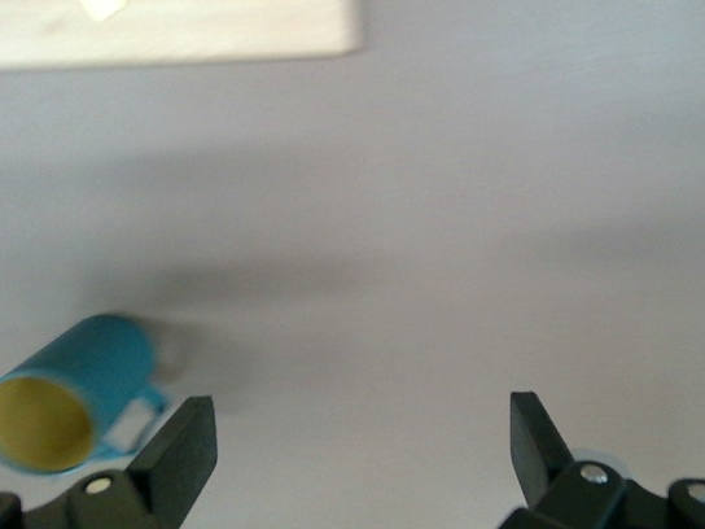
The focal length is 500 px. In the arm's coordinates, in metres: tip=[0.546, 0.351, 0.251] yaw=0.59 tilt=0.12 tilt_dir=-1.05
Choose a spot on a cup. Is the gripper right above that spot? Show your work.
Cup: at (47, 415)
Going straight down, the gripper lands at: (382, 224)
Gap right in the picture: about -0.255 m
Gap up in the picture: about -0.130 m
Picture right, in the arm's axes = (cos(yaw), sin(yaw)) = (cos(0.59), sin(0.59)) = (0.831, 0.556)
Picture up, in the arm's axes = (-sin(yaw), cos(yaw)) = (-0.556, 0.831)
Move = gap right * picture right + gap up * picture up = -0.255 * (0.831, 0.556) + (-0.130) * (-0.556, 0.831) = (-0.140, -0.250) m
Goal = tip + move = (0.546, 0.351) + (-0.140, -0.250) = (0.406, 0.101) m
Distance to move = sqrt((-0.140)^2 + (-0.250)^2) = 0.287 m
Lined up (within 0.02 m)? 0.287 >= 0.02, so no
